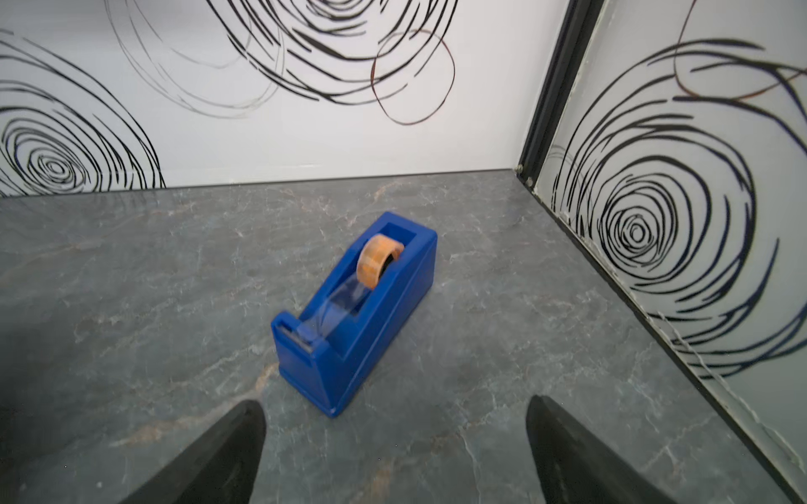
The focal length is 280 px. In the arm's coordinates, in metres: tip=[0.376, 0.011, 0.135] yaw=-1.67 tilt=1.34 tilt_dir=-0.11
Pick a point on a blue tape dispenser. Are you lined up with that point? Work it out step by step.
Blue tape dispenser: pixel (317, 349)
Where the gripper would land if it went straight down: (387, 503)
Error right in the image ≈ -0.046 m
Error up in the image ≈ 0.055 m
Image right, in the arm's axes = (cos(yaw), sin(yaw)) = (cos(-1.67), sin(-1.67)) = (-0.099, -0.995)
Image up, in the arm's axes = (-sin(yaw), cos(yaw)) = (0.995, -0.099)
Move = error right × image right + error up × image up = -0.046 × (-0.099, -0.995) + 0.055 × (0.995, -0.099) = (0.059, 0.040) m
Goal = tip + move = (0.376, 0.011) + (0.059, 0.040) = (0.435, 0.051) m
Length of the move = √(0.059² + 0.040²) = 0.071 m
Lined up (within 0.02 m)? 0.071 ≥ 0.02, so no
